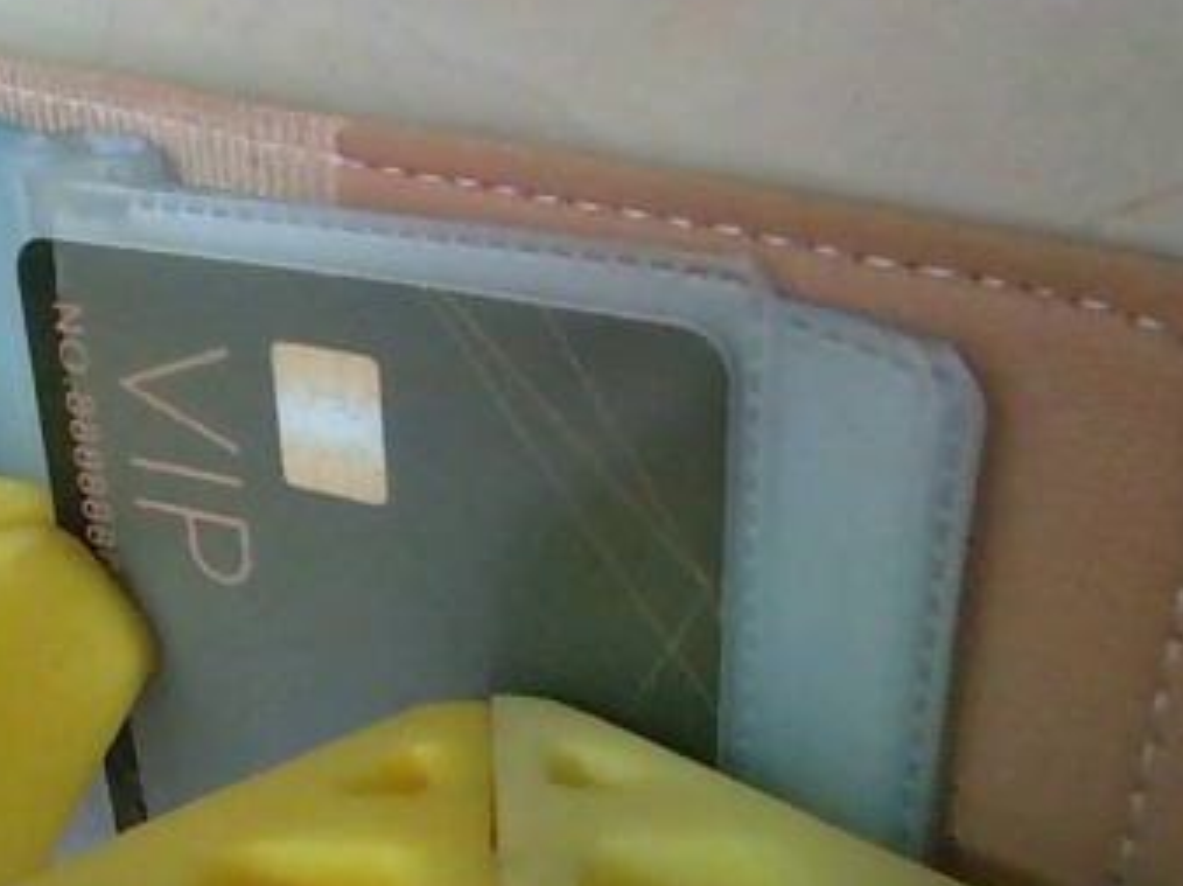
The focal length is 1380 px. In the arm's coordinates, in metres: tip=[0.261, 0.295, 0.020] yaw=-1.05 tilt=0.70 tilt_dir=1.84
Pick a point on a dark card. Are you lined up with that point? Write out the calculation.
Dark card: at (414, 492)
Where the gripper would land, going straight down: (573, 712)
Offset right in the picture ≈ -0.007 m
Offset up in the picture ≈ 0.019 m
Picture right, in the arm's axes = (cos(yaw), sin(yaw)) = (cos(-1.05), sin(-1.05)) = (0.498, -0.867)
Picture up, in the arm's axes = (-sin(yaw), cos(yaw)) = (0.867, 0.498)
Move = offset right * picture right + offset up * picture up = -0.007 * (0.498, -0.867) + 0.019 * (0.867, 0.498) = (0.013, 0.016) m
Target = tip + move = (0.261, 0.295) + (0.013, 0.016) = (0.274, 0.311) m
Distance to move = sqrt(0.013^2 + 0.016^2) = 0.021 m
Lined up (within 0.02 m)? 0.021 >= 0.02, so no
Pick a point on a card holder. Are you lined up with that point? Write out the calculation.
Card holder: at (1114, 492)
Where the gripper would land, going straight down: (573, 712)
Offset right in the picture ≈ 0.034 m
Offset up in the picture ≈ 0.030 m
Picture right, in the arm's axes = (cos(yaw), sin(yaw)) = (cos(-1.05), sin(-1.05)) = (0.498, -0.867)
Picture up, in the arm's axes = (-sin(yaw), cos(yaw)) = (0.867, 0.498)
Move = offset right * picture right + offset up * picture up = 0.034 * (0.498, -0.867) + 0.030 * (0.867, 0.498) = (0.043, -0.015) m
Target = tip + move = (0.261, 0.295) + (0.043, -0.015) = (0.304, 0.280) m
Distance to move = sqrt(0.043^2 + (-0.015)^2) = 0.046 m
Lined up (within 0.02 m)? 0.046 >= 0.02, so no
